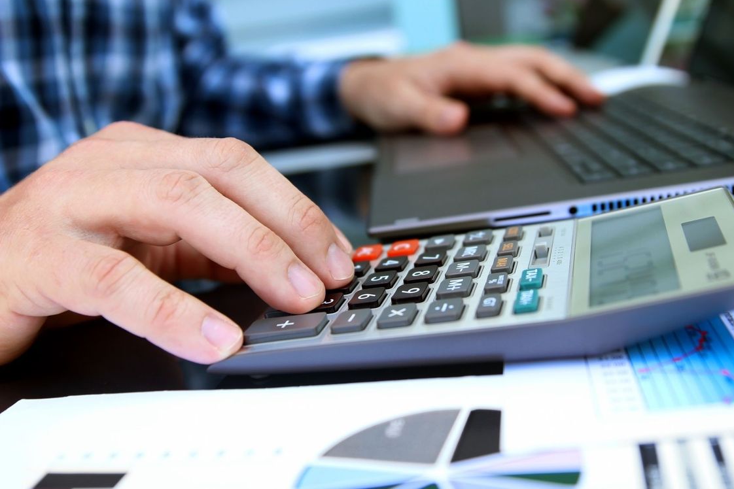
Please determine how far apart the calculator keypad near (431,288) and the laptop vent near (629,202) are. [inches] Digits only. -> 3
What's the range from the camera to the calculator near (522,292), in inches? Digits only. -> 11
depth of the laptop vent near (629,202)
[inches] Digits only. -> 14
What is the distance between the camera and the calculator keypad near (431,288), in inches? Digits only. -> 12
